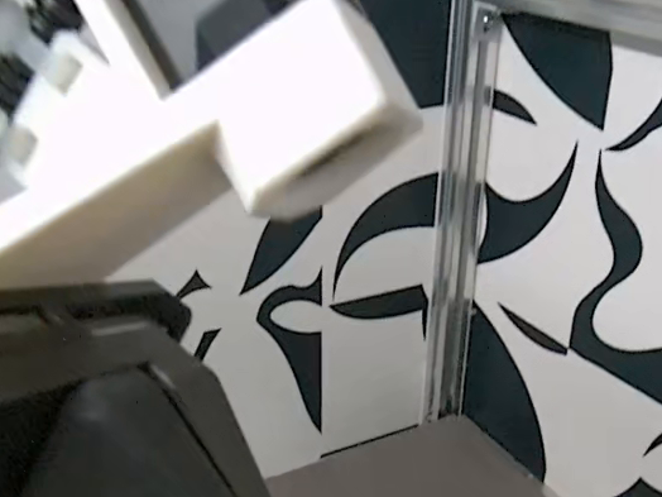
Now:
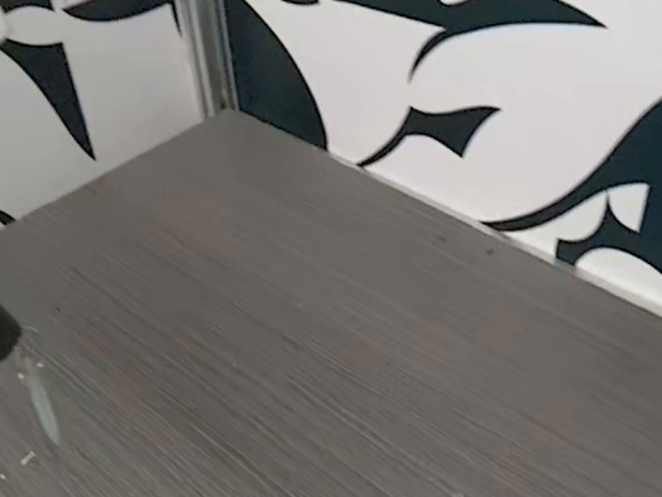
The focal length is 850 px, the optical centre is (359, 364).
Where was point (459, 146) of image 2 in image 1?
out of view
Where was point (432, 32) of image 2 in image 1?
out of view
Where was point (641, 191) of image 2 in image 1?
out of view
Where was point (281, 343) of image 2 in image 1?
out of view
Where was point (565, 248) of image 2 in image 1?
out of view
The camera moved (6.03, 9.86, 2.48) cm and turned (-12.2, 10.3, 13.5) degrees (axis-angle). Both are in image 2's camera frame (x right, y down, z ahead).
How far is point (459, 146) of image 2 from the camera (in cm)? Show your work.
In image 1: out of view, so can't triangulate
Depth by eye ≈ 71.7 cm
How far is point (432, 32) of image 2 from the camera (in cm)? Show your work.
In image 1: out of view, so can't triangulate
Depth by eye ≈ 67.9 cm
